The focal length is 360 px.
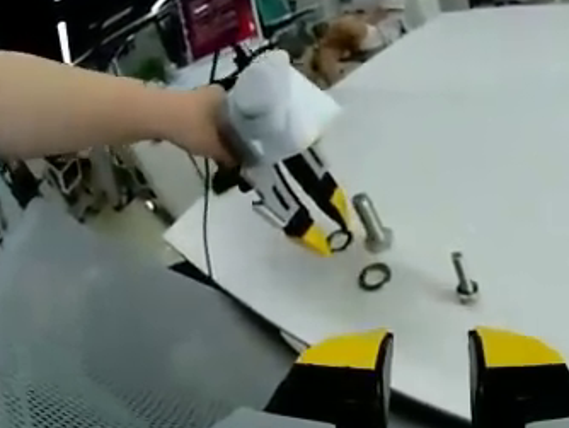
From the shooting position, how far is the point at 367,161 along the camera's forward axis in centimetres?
53.5

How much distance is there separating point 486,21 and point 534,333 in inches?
39.11

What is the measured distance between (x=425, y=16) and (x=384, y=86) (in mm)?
3161

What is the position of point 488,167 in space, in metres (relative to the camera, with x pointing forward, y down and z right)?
(0.389, -0.055, 0.247)

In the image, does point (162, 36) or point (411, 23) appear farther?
point (162, 36)

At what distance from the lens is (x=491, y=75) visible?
0.566m

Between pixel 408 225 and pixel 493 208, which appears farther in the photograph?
pixel 408 225

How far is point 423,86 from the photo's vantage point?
2.156ft

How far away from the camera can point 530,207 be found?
31.2 centimetres

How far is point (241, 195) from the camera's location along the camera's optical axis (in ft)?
2.135

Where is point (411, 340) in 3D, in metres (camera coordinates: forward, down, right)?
(0.286, 0.111, 0.102)

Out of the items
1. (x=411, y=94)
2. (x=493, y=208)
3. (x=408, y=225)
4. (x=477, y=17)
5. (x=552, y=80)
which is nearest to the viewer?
(x=493, y=208)

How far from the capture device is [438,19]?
3.396ft

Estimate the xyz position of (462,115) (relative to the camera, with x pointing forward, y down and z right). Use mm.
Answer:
(507, -158, 278)

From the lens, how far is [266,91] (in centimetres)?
22.9

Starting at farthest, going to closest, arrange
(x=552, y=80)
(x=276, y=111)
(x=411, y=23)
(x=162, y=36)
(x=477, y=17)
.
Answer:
(x=162, y=36), (x=411, y=23), (x=477, y=17), (x=552, y=80), (x=276, y=111)

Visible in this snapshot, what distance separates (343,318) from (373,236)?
95 mm

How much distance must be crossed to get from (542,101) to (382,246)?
1.162 feet

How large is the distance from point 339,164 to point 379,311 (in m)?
0.295

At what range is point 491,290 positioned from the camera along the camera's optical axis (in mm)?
275

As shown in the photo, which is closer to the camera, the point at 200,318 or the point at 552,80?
the point at 200,318

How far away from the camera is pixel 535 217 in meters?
0.300

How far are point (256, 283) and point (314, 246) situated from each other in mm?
133
